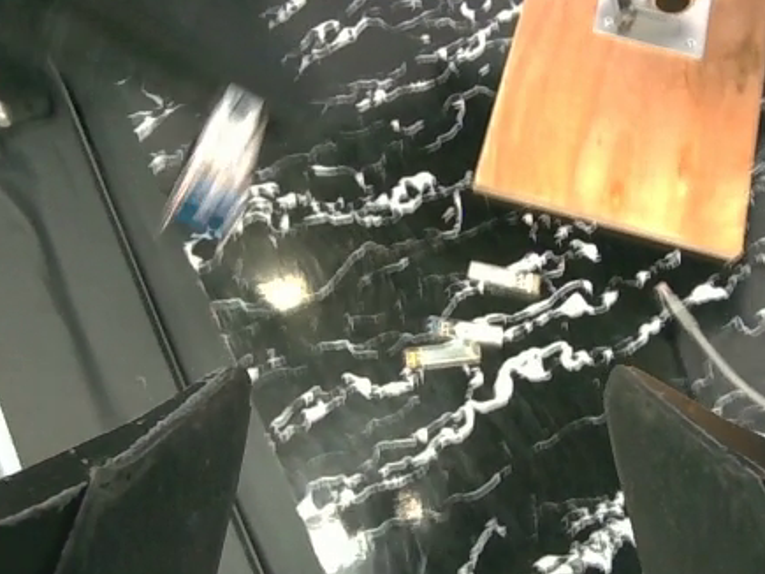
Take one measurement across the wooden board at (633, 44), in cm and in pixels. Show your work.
Actual span ≈ 21.8 cm
Endpoints: (523, 14), (762, 80)
Span in pixels = sqrt((762 - 523)^2 + (80 - 14)^2) = 248 px
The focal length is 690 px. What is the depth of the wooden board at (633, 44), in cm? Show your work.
Depth = focal length * actual span / span in pixels = 690 * 21.8 / 248 = 60.7 cm
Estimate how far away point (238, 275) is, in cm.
53.4
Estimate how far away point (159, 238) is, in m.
0.539
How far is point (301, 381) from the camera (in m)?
0.513
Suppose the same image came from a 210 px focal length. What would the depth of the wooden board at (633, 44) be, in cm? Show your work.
Depth = focal length * actual span / span in pixels = 210 * 21.8 / 248 = 18.5 cm
